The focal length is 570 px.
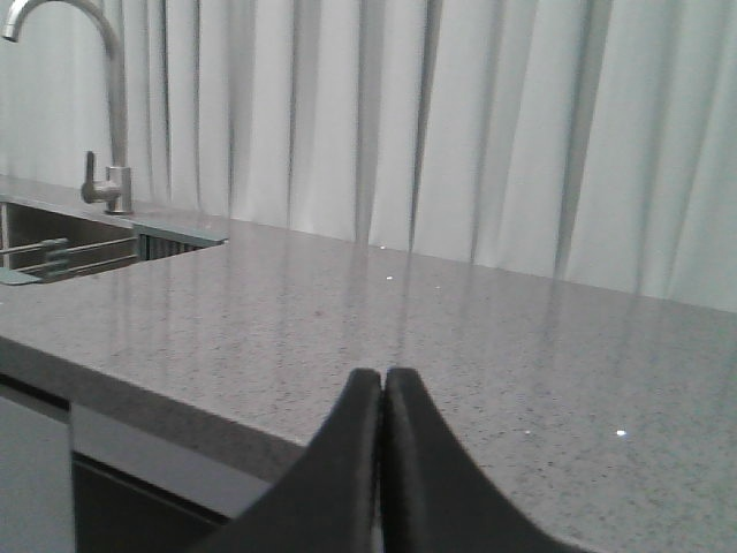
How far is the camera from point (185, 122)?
120.0 centimetres

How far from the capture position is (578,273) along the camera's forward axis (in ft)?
2.88

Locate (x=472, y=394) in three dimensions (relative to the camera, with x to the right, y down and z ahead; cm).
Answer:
(9.6, 11.6, 46.6)

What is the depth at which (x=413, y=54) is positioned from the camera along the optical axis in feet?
3.16

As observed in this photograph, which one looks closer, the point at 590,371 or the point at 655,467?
the point at 655,467

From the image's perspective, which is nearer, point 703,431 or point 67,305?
point 703,431

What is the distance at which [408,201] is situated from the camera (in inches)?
39.36

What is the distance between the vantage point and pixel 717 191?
79.4 cm

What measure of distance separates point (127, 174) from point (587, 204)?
833 mm

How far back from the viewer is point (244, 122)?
3.760 ft

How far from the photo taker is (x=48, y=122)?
4.516 feet

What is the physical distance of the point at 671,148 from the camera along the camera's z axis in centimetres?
82.7

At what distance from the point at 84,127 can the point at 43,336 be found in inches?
37.04

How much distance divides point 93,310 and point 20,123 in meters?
1.04

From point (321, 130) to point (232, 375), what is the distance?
0.67 m

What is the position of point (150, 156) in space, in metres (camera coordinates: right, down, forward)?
(-0.450, -0.212, 1.260)

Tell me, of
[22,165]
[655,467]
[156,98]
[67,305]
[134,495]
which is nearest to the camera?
[655,467]

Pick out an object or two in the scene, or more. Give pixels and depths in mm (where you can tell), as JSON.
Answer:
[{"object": "drying rack", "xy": [40, 256], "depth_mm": 890}, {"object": "pale pleated curtain", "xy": [461, 126], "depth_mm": 941}, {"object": "sink", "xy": [103, 236]}, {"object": "curved metal faucet", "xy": [118, 104], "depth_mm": 1084}]
